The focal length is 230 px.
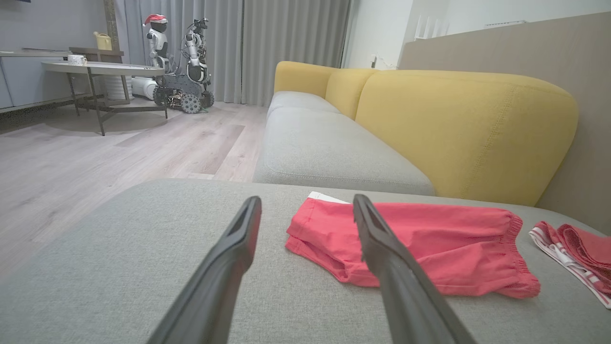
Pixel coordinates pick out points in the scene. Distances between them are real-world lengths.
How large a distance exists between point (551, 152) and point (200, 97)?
290.7cm

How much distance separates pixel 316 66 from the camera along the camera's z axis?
8.752 feet

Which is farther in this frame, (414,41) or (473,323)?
(414,41)

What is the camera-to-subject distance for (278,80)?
2.672m

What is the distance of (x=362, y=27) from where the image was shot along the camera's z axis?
8.303ft

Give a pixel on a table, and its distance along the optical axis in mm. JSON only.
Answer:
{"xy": [100, 71], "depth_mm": 1461}

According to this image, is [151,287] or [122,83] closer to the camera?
[151,287]

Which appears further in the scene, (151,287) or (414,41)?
(414,41)

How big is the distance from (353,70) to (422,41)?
23.91 inches

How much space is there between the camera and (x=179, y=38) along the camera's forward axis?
3034 mm

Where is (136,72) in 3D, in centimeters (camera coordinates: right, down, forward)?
(-121.8, -79.4, 164.2)

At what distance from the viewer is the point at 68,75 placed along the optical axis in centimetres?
176.2

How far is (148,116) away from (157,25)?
141.2 cm

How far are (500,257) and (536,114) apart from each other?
1.741 ft

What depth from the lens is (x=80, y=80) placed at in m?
1.909

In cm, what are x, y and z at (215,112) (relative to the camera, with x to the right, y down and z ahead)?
(-103.0, -81.0, 268.5)

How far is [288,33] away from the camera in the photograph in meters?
3.146

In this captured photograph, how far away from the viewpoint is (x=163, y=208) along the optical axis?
0.362 metres
